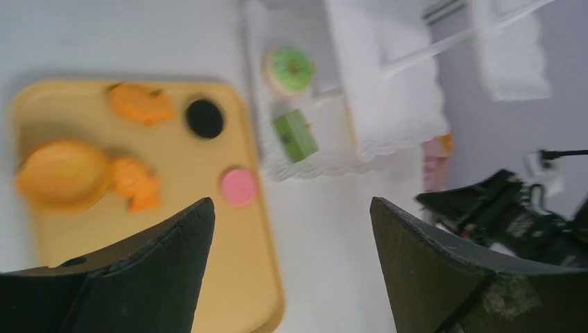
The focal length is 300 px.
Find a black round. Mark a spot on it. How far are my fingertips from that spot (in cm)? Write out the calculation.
Where the fingertips would meet: at (292, 203), depth ≈ 14.9 cm
Black round: at (204, 121), depth ≈ 34.1 cm
Forward = object depth - fingertip depth = 34.1 - 14.9 = 19.2 cm
Right of the fingertips ≈ -10.2 cm
Down from the fingertips ≈ -7.1 cm
Distance = sqrt(forward^2 + right^2 + down^2) = sqrt(19.2^2 + (-10.2)^2 + (-7.1)^2) = 22.9 cm
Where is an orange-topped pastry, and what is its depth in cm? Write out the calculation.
Position in the image: (141, 104)
Opposite edges: (137, 121), (146, 88)
Apparent size = sqrt((146 - 137)^2 + (121 - 88)^2) = 34 px
True size ≈ 3.6 cm
Distance = focal length * true size / apparent size = 300 * 3.6 / 34 = 31.8 cm
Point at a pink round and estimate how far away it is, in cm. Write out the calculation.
Position in the image: (238, 182)
Opposite edges: (238, 168), (238, 206)
Apparent size = 206 - 168 = 38 px
True size ≈ 4.5 cm
Distance = focal length * true size / apparent size = 300 * 4.5 / 38 = 35.5 cm
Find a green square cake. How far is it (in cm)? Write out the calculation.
Position in the image: (297, 139)
Opposite edges: (285, 114), (305, 157)
Apparent size = sqrt((305 - 285)^2 + (157 - 114)^2) = 47 px
True size ≈ 6.2 cm
Distance = focal length * true size / apparent size = 300 * 6.2 / 47 = 39.6 cm
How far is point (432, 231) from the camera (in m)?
0.097
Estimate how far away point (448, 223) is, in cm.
40.2
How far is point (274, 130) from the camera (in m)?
0.407
